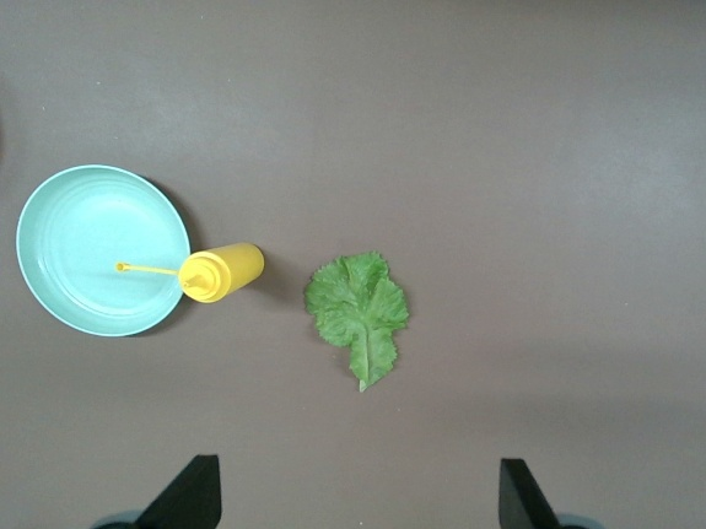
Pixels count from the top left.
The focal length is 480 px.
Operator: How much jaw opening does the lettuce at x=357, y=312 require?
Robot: 11.2 cm or so.
